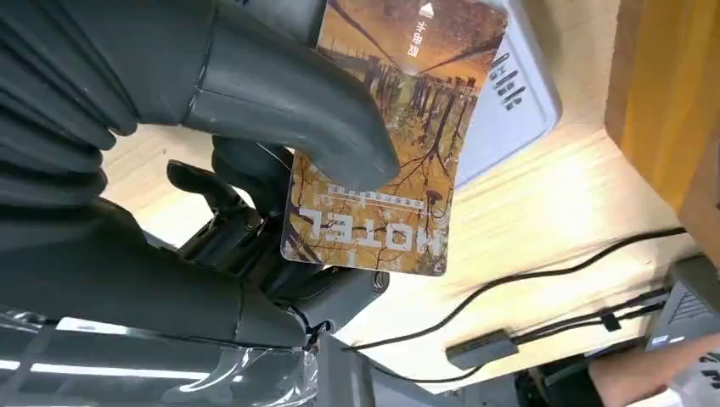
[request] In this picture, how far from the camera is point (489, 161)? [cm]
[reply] Looks like 18.0 cm.
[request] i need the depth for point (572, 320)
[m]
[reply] Approximately 0.478 m.
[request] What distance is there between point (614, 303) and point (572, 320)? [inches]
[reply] approx 2.1 in
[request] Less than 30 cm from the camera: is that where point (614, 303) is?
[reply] no
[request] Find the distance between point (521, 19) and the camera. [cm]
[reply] Close to 13.6 cm.
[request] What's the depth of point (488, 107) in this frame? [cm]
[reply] Around 15.9 cm.
